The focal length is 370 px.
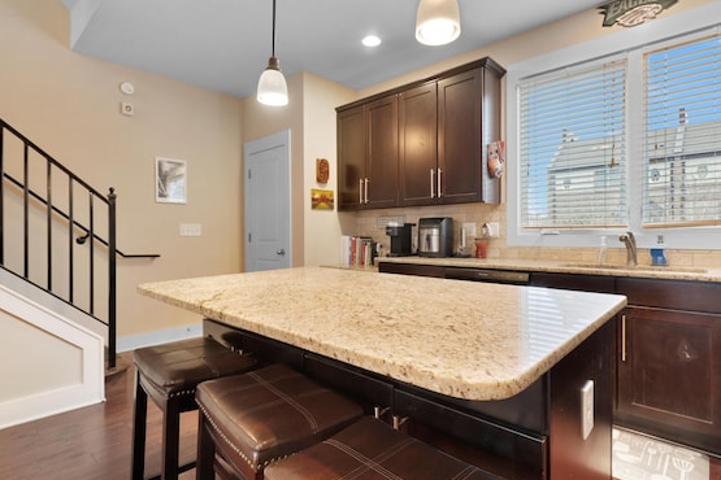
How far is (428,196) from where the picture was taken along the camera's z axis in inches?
130

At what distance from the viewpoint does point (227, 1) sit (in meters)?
2.59

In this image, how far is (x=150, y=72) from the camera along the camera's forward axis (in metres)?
3.75

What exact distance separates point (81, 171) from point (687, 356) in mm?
4653

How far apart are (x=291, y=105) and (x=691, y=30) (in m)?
3.20

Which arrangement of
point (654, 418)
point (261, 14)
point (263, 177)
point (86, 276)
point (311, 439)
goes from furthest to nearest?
1. point (263, 177)
2. point (86, 276)
3. point (261, 14)
4. point (654, 418)
5. point (311, 439)

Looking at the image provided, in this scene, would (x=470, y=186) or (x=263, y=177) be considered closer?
(x=470, y=186)

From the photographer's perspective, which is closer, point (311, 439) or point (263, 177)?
point (311, 439)

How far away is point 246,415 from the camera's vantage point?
3.09 ft

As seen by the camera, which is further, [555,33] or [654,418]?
[555,33]

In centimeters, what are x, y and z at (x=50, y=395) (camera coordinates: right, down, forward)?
(-196, 98, 235)

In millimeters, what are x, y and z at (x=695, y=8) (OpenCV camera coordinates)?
(2119, -1466, 2294)

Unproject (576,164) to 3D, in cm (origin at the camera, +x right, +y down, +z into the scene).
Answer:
(166, -59, 282)

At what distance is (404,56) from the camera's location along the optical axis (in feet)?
11.2

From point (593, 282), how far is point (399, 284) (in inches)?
52.6

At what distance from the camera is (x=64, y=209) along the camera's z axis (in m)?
3.26

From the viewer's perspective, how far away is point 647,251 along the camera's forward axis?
8.16 ft

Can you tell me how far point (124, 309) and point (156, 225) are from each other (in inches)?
34.7

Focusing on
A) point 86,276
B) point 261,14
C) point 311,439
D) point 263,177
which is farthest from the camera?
point 263,177

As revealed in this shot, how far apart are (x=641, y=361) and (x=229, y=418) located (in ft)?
7.16

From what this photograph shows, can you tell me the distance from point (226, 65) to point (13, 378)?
2.98 m

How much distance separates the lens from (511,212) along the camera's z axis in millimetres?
3120

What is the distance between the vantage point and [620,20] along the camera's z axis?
255 centimetres
